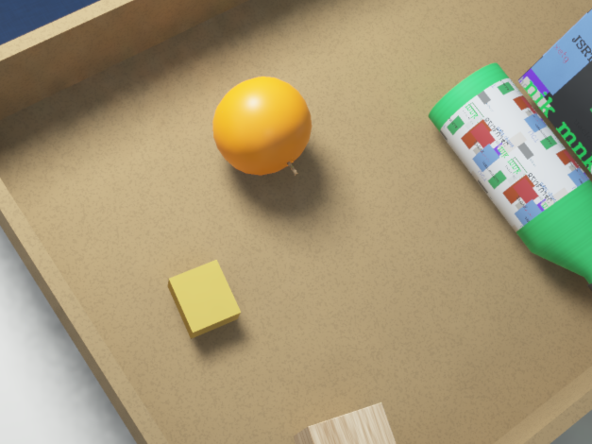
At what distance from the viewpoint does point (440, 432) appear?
0.589 metres

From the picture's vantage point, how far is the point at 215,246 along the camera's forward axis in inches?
23.86

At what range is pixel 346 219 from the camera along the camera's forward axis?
63.2 centimetres

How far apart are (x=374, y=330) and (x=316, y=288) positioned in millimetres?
50

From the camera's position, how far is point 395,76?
683 millimetres

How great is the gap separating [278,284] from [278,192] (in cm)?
7.1

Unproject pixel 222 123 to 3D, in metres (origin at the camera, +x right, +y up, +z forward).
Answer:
(-0.050, 0.067, 0.583)

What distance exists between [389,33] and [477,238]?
0.183m

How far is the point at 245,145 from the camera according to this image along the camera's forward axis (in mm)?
577

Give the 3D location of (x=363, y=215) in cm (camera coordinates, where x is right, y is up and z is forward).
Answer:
(5.0, 0.5, 63.6)

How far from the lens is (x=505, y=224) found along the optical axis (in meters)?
0.655

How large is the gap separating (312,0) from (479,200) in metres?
0.209

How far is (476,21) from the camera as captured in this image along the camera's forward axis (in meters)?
0.717

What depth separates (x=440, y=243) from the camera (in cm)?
63.9

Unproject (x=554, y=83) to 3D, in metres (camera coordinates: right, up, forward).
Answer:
(0.198, 0.106, 0.658)

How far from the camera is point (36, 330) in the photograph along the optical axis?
566 millimetres
